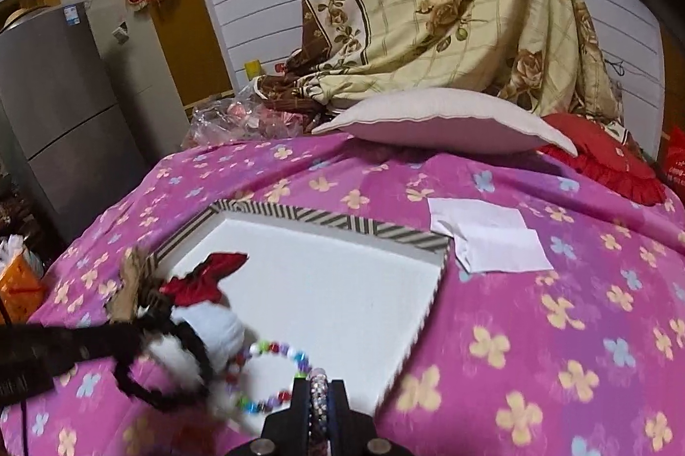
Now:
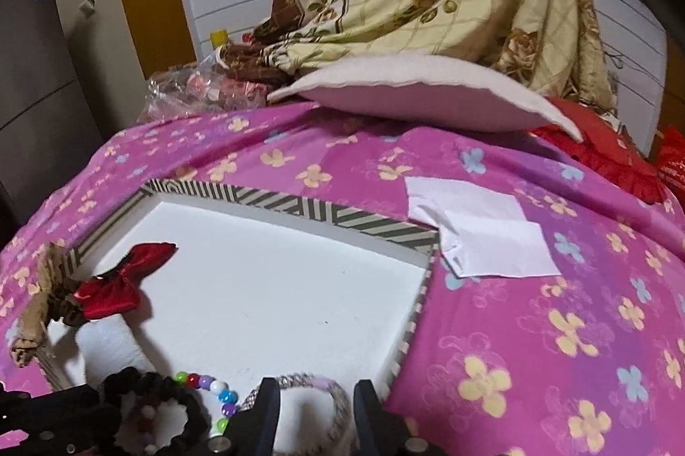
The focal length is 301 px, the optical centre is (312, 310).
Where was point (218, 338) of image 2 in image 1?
[291, 318]
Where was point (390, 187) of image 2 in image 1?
[416, 207]
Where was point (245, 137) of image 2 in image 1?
[293, 166]
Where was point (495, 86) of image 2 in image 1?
[499, 115]
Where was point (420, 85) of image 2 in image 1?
[437, 119]
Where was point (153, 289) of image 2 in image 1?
[228, 288]
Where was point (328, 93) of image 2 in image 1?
[362, 128]
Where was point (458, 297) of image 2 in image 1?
[468, 287]
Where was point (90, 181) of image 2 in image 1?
[147, 200]
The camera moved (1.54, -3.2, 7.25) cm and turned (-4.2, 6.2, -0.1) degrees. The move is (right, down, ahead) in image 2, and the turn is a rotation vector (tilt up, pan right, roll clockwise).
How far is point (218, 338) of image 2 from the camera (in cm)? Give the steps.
Match in image 1: (291, 318)
Lens distortion: small
With the camera's turn undone = (291, 318) rotated by (4.2, -6.2, 0.1) degrees = (258, 296)
Disparity in y = 296 - 338 = -42 px
Pixels from centre = 296 - 310 = -14 px
Depth = (focal length · move down - pixels from centre · move ahead) / disparity = (301 · (-3.2) - (-14) · 7.25) / (-42) = (-963.2 - (-101.5)) / (-42) = -861.7 / (-42) = 20.5 cm
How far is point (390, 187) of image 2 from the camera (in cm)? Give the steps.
Match in image 1: (416, 207)
Lens distortion: too large to triangulate
Estimated depth ≈ 28.6 cm
